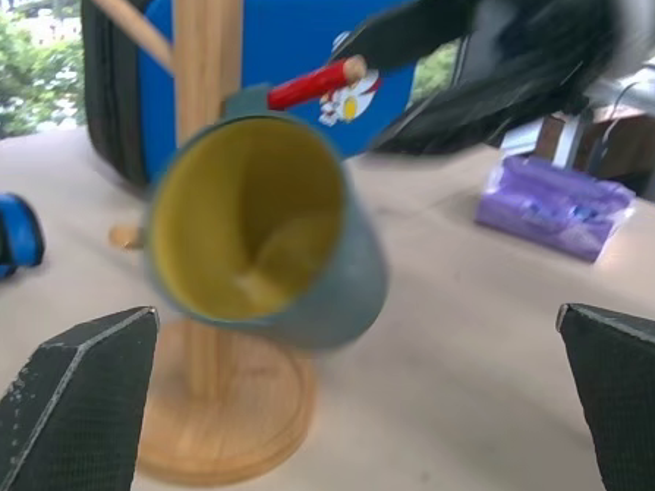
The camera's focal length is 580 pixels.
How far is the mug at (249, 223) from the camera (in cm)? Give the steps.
True size ≈ 11.4 cm
Opposite edges: (176, 152), (362, 333)
Apparent size = √((362 - 176)² + (333 - 152)²) = 260 px
Depth = focal length × true size / apparent size = 580 × 11.4 / 260 = 25.4 cm
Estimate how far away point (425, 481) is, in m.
0.289
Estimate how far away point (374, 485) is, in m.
0.285
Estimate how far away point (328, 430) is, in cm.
31.6
